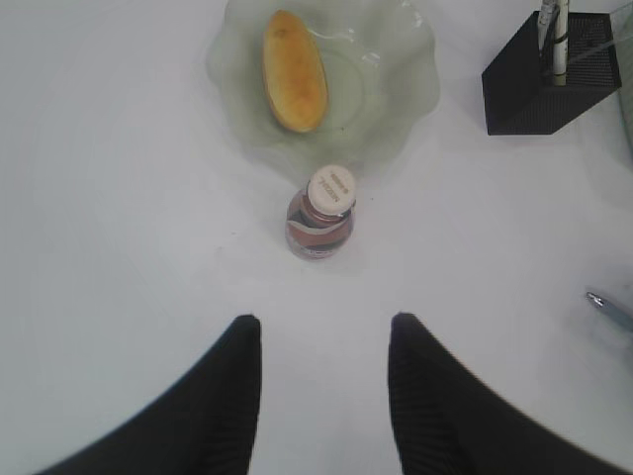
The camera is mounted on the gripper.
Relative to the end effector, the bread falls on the left.
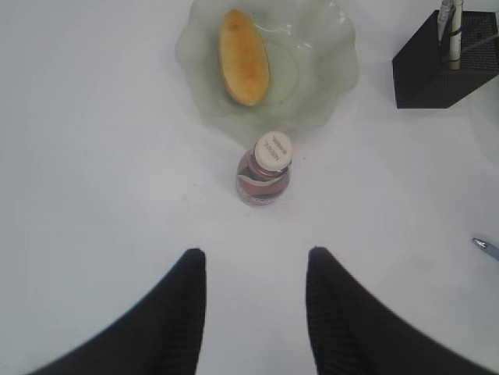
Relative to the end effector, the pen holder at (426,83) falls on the right.
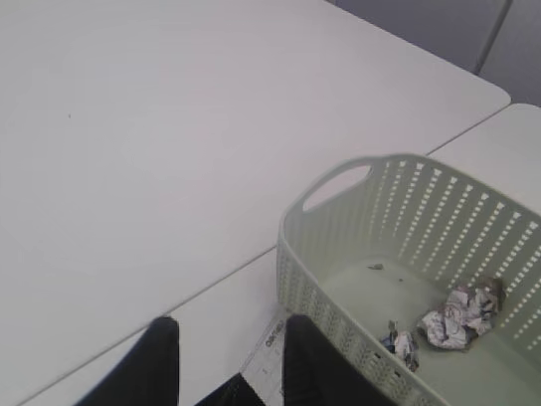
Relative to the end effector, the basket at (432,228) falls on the right.
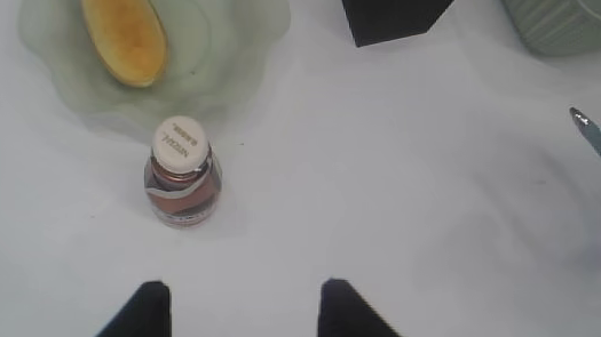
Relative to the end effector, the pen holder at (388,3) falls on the right.
